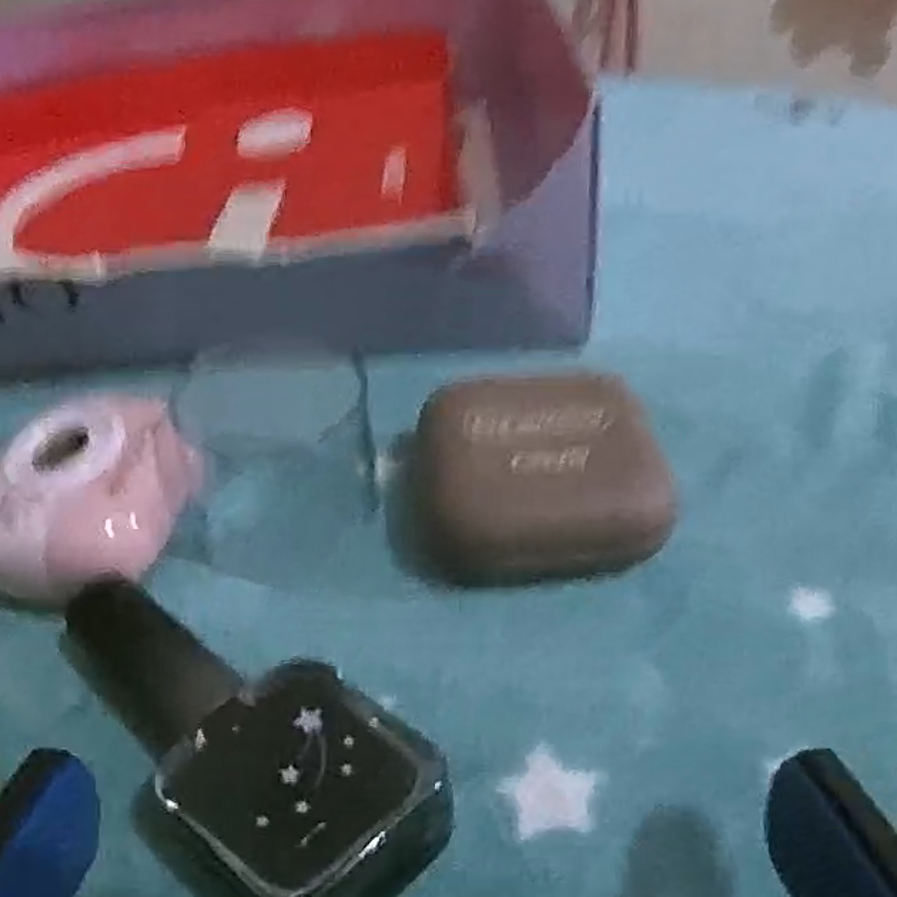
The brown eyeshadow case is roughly 4.9 centimeters across.
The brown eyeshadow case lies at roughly 16.4 centimeters from the camera.
